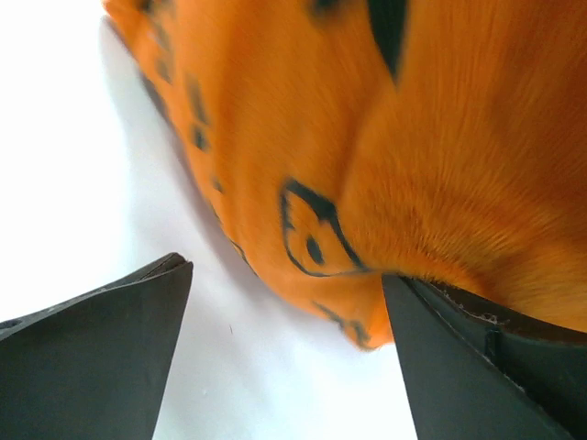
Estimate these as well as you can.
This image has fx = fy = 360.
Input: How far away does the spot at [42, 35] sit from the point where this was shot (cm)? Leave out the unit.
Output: 34.4
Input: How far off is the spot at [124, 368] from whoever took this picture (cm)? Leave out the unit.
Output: 9.1
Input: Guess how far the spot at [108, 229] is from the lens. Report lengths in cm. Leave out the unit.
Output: 32.8
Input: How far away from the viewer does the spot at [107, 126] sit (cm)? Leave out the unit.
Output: 35.5
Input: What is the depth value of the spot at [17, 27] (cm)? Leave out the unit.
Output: 33.2
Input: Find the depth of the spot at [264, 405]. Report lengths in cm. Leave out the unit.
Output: 36.5
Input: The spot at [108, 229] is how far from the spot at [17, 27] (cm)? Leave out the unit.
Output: 20.7
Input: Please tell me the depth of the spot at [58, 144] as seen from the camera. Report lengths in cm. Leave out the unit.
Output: 32.4
